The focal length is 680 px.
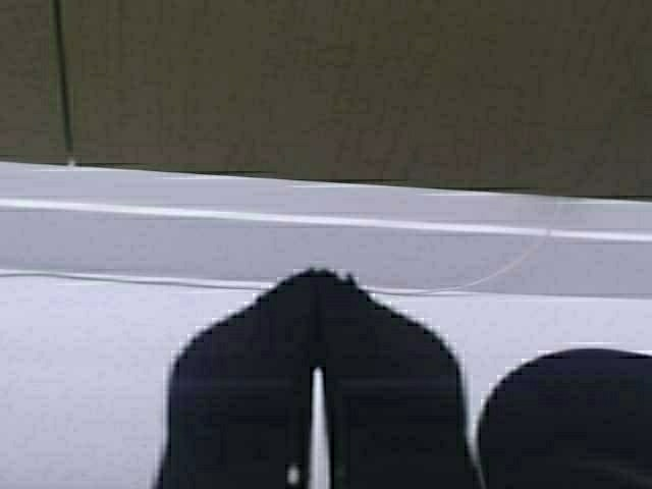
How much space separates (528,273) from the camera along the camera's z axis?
831mm

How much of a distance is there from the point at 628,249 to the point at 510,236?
0.473ft

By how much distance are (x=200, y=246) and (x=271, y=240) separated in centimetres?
8.6

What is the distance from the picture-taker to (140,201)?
0.79 m

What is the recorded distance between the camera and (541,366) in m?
0.55

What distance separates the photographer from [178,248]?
80.9 cm

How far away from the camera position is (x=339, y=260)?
81.9 centimetres

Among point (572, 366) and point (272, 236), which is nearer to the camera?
point (572, 366)

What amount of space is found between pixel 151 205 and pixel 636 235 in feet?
1.90

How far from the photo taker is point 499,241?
80.7 centimetres

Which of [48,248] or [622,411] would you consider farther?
[48,248]

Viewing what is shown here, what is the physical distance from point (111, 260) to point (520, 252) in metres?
0.49

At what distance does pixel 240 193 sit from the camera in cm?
78.4

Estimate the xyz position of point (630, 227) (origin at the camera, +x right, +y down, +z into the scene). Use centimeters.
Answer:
(36.9, -4.1, 81.0)

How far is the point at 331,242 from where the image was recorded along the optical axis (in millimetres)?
806

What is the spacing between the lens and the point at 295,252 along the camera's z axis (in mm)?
813

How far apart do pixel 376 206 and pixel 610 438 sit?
356 mm

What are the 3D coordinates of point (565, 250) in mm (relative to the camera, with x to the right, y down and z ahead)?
(292, -14, 812)

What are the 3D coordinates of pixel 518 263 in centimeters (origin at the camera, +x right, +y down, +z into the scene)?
(23.7, 0.2, 82.4)

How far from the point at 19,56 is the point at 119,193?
1.273 feet
